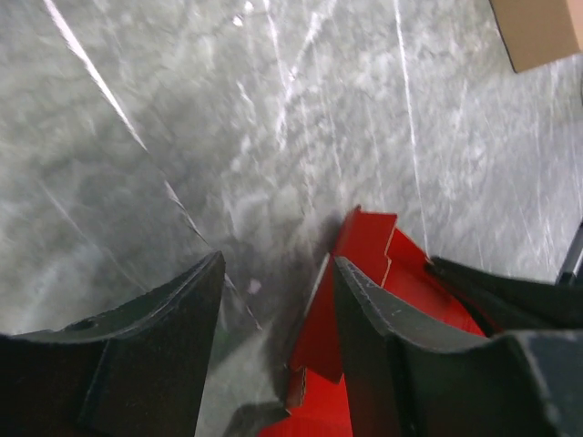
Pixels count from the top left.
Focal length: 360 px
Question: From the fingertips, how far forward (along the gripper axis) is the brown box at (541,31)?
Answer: approximately 24.2 cm

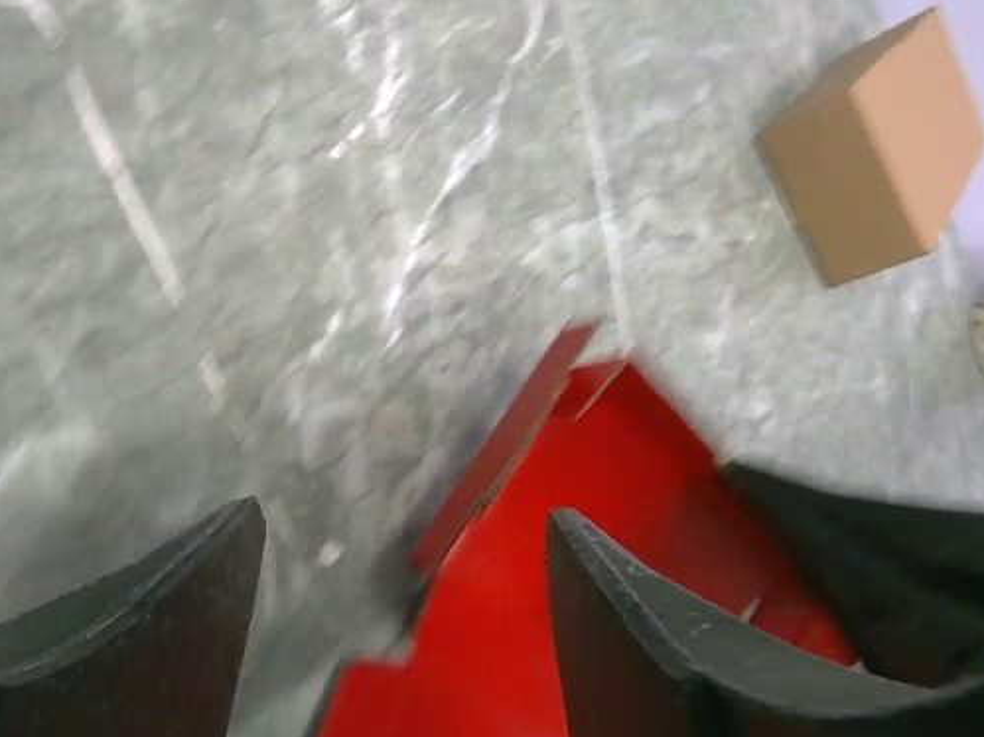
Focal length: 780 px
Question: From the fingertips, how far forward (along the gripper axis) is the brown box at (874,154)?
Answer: approximately 25.8 cm

